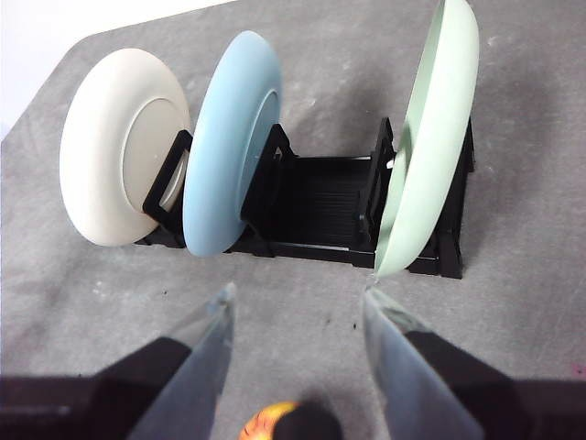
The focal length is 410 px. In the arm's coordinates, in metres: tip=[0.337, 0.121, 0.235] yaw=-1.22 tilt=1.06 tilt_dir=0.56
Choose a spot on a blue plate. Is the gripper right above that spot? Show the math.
Blue plate: pixel (241, 107)
Spot straight below the gripper: (403, 429)
Offset right in the image ≈ -0.060 m
Offset up in the image ≈ 0.175 m
Image right, in the arm's axes = (cos(yaw), sin(yaw)) = (cos(-1.22), sin(-1.22)) = (0.344, -0.939)
Image up, in the arm's axes = (-sin(yaw), cos(yaw)) = (0.939, 0.344)
Move = offset right × image right + offset up × image up = -0.060 × (0.344, -0.939) + 0.175 × (0.939, 0.344) = (0.144, 0.117) m
Target = tip + move = (0.337, 0.121) + (0.144, 0.117) = (0.481, 0.238) m
Length of the move = √(0.144² + 0.117²) = 0.186 m
Lined up (within 0.02 m)? 0.186 ≥ 0.02, so no
